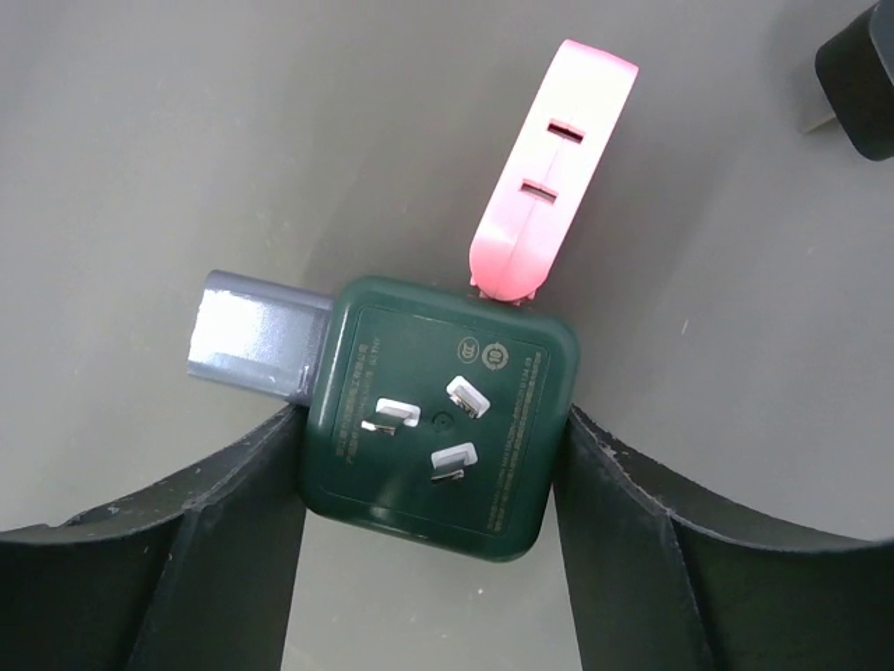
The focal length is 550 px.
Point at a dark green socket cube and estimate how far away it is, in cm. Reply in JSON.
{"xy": [401, 338], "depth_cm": 11.8}
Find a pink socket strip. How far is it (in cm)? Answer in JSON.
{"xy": [588, 83], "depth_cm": 11.0}
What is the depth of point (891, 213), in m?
0.159
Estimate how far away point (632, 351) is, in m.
0.172
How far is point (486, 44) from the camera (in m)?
0.169
